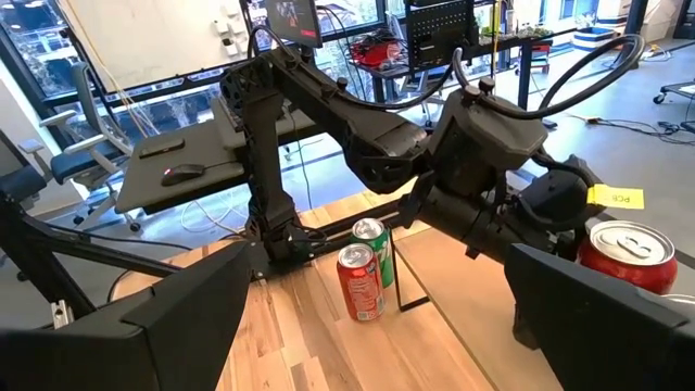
If the gripper moves 6cm in the direction it points, is it still short of the red can located at (626,250), or not? Return a boolean.
=> true
From the wrist camera, does the red can located at (626,250) show up left or right of the gripper?
=> right
